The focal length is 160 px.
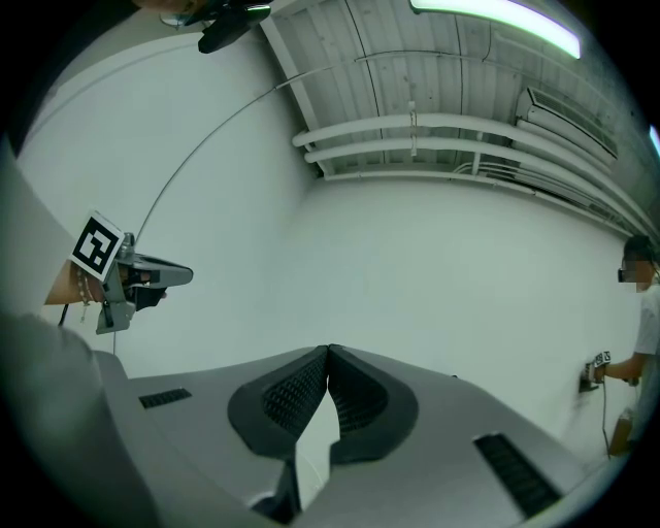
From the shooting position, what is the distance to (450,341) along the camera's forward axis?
57.6cm

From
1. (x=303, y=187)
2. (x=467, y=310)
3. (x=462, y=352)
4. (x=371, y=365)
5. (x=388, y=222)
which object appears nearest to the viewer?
(x=371, y=365)

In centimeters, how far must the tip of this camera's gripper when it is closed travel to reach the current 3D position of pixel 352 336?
70.1

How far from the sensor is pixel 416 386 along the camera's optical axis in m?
0.053

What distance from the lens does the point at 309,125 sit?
3.629 feet

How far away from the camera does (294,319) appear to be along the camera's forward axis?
87.0cm

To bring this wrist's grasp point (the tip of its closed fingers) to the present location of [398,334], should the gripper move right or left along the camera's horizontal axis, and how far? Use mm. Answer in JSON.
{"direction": "right", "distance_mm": 330}

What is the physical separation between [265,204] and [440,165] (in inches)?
68.52

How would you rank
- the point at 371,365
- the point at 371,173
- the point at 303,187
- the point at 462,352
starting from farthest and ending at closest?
1. the point at 303,187
2. the point at 371,173
3. the point at 462,352
4. the point at 371,365

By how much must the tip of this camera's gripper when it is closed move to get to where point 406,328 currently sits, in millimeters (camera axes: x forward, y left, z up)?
(568, -372, -241)

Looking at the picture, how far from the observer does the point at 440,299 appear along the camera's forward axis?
688 millimetres

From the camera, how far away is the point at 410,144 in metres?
0.917

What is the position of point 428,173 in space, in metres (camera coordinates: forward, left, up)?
(1.071, -0.824, 0.785)

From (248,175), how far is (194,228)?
1.586 ft

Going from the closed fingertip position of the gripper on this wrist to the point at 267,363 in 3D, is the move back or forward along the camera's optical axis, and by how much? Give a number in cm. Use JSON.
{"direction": "back", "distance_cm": 3.4}

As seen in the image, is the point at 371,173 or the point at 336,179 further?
the point at 336,179

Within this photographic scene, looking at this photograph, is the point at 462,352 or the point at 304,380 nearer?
the point at 304,380

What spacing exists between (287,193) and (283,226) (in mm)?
294

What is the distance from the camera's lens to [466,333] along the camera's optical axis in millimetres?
566

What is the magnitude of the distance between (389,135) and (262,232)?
1.468 m

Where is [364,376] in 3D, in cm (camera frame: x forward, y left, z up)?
(6.7, -1.7, -5.4)

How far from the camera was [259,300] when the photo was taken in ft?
3.312

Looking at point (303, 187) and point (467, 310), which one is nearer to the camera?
point (467, 310)

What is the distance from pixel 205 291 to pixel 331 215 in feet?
3.364

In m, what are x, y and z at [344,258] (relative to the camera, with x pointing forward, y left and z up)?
(0.985, -0.093, 0.055)

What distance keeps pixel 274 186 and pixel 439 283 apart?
1284mm

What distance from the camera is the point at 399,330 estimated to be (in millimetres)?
681
